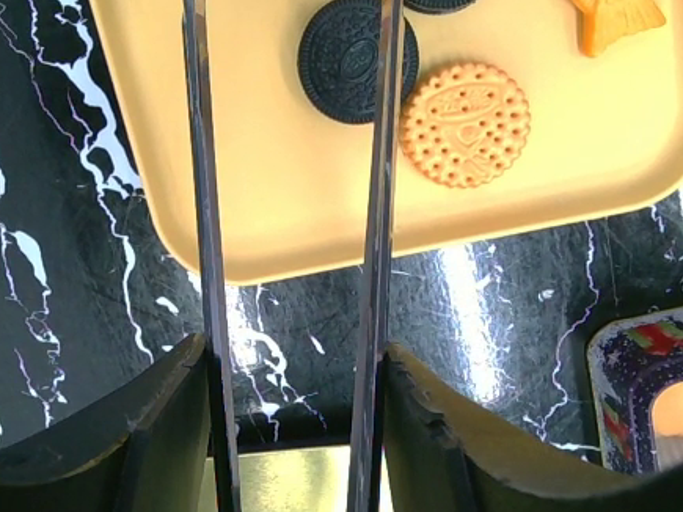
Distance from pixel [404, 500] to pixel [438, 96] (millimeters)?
Looks like 160 millimetres.
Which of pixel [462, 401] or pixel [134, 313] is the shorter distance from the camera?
Looks like pixel [462, 401].
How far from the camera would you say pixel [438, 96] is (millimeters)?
Roughly 233 millimetres.
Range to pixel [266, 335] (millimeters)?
273 millimetres.
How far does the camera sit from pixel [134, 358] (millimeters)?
276 millimetres from the camera.
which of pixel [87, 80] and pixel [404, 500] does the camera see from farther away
Pixel [87, 80] is the farther one.
